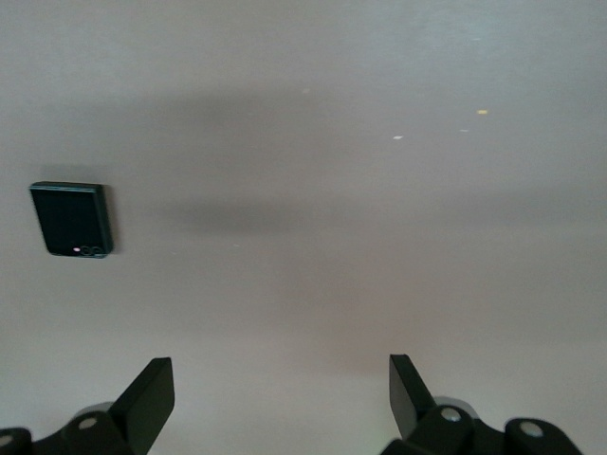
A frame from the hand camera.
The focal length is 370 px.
estimated depth of the point at x=322, y=28: 32.3 cm.
estimated depth of the point at x=144, y=249: 42.2 cm.
estimated depth of the point at x=338, y=150: 36.5 cm.
estimated depth of the point at x=102, y=189: 39.4 cm.
estimated depth of the point at x=380, y=118: 35.0 cm.
estimated depth of the point at x=393, y=58: 32.9 cm.
